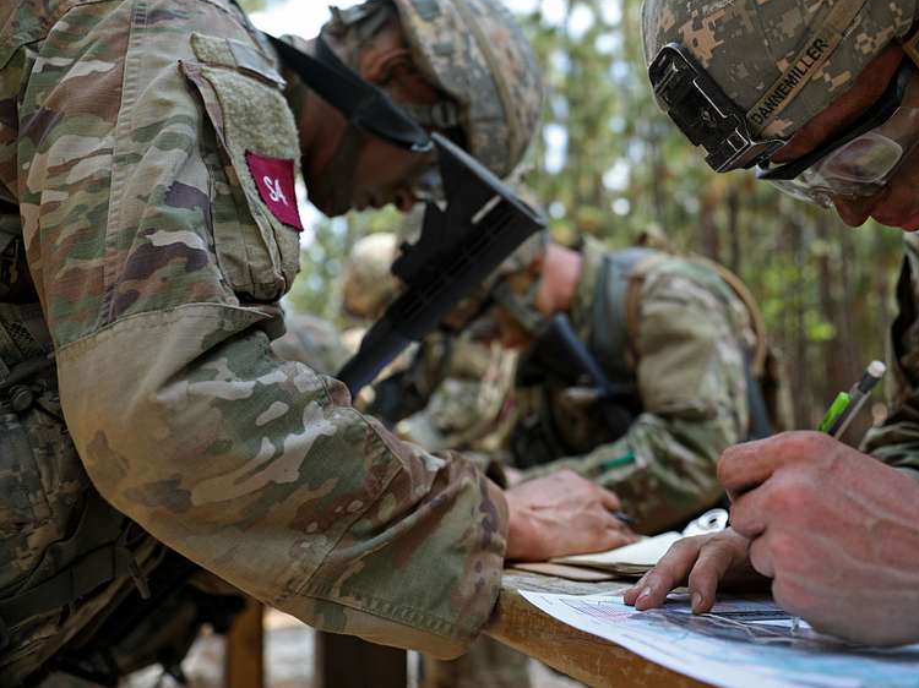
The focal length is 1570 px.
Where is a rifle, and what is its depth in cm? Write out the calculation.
Pixel: (445, 260)
Opposite edges: (354, 394), (500, 179)
Size in pixels = √((500 − 354)² + (394 − 179)²) = 260 px
Actual size ≈ 23.2 cm
Distance from the camera = focal length × actual size / size in pixels = 1570 × 23.2 / 260 = 140.1 cm
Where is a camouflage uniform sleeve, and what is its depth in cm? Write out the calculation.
Pixel: (204, 338)
Opposite edges: (58, 27), (389, 644)
Size in pixels = √((389 − 58)² + (644 − 27)²) = 700 px
Actual size ≈ 40.9 cm
Distance from the camera = focal length × actual size / size in pixels = 1570 × 40.9 / 700 = 91.7 cm
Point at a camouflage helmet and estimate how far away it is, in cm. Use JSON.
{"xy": [463, 61], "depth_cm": 135.2}
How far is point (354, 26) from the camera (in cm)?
131.9
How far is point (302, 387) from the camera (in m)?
0.926
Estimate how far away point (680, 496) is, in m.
1.609
